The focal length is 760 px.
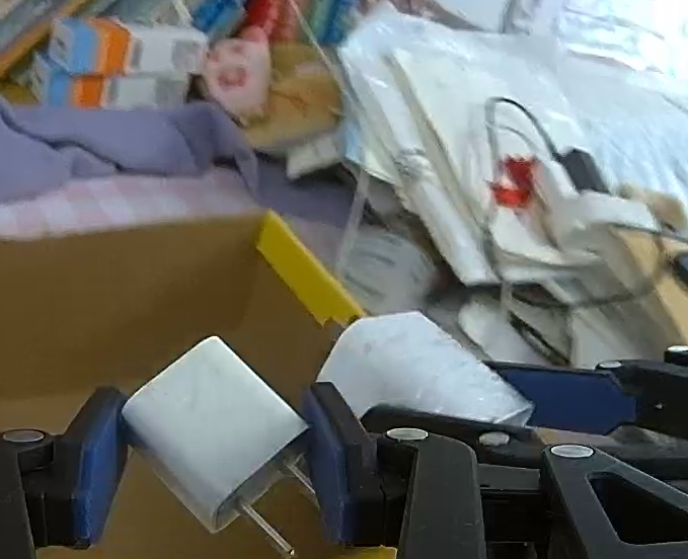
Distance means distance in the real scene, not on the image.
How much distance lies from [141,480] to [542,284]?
387mm

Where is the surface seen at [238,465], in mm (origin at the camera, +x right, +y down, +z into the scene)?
(-17, 32, 127)

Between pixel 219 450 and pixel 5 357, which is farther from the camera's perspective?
pixel 5 357

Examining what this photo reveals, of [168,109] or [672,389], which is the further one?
[168,109]

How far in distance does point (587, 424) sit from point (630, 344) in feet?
1.374

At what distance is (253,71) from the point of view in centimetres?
70.6

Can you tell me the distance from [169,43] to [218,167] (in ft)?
0.428

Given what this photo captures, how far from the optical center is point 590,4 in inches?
53.30

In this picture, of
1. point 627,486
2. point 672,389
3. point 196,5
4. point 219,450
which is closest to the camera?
point 627,486

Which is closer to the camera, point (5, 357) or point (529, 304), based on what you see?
point (5, 357)

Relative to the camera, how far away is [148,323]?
16.27 inches

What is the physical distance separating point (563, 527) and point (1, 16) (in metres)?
0.683

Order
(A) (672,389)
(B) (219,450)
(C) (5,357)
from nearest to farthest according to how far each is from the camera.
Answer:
(B) (219,450), (A) (672,389), (C) (5,357)

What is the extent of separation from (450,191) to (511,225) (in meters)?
0.058

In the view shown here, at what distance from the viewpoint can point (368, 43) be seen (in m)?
0.661

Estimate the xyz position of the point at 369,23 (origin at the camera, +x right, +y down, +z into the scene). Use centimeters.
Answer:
(2.7, -22.6, 65.1)

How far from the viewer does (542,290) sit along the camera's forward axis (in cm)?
65.6

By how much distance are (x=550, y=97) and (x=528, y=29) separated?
4.22 inches

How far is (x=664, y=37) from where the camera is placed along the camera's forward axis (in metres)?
1.559

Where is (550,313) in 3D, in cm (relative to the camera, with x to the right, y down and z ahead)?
(17.9, 3.1, 64.0)

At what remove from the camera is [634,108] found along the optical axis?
4.500 ft

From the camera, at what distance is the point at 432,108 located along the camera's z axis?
66.0 centimetres

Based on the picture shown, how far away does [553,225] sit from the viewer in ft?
2.131
